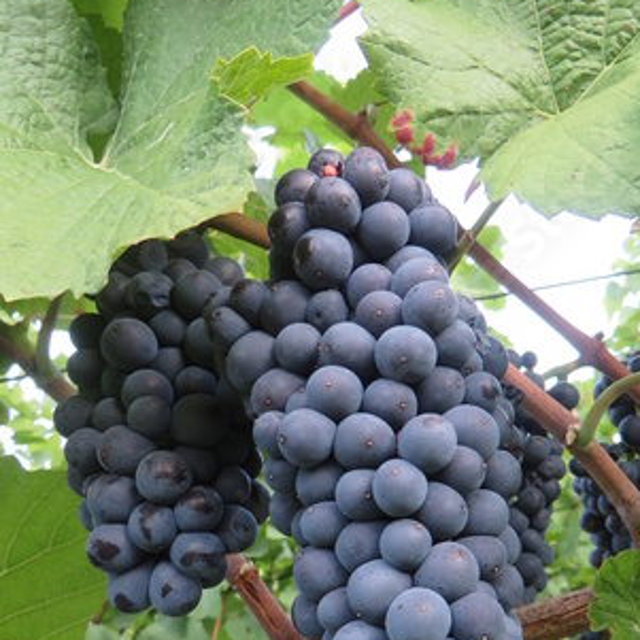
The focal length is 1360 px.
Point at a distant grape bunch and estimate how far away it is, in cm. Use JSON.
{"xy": [162, 428], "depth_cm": 38.9}
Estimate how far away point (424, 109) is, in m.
0.37
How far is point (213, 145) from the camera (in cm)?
33.5
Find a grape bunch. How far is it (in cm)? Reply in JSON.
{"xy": [385, 443], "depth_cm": 33.9}
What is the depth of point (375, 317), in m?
0.35
